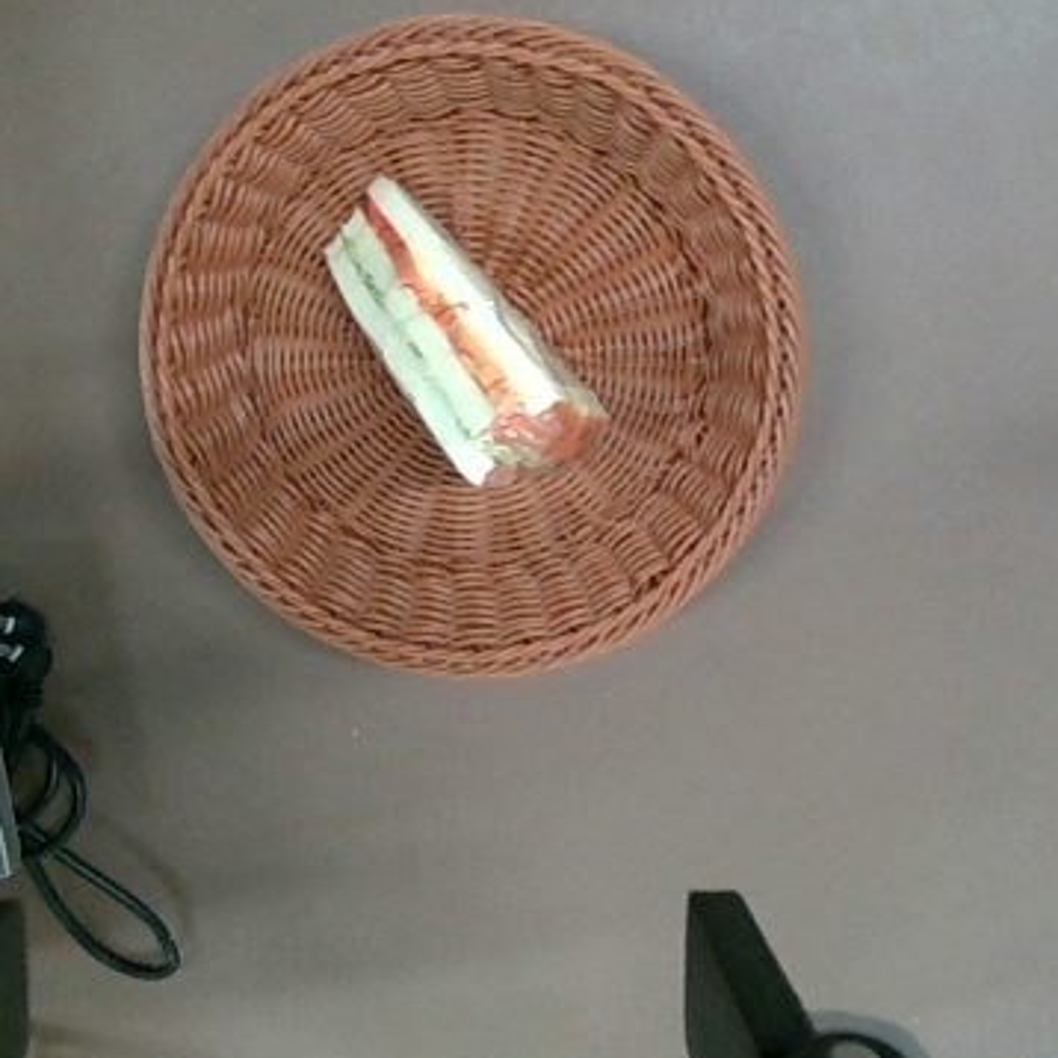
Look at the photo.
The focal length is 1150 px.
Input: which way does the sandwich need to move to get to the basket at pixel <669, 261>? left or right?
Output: Right
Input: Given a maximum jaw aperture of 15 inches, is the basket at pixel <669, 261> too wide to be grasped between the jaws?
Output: No
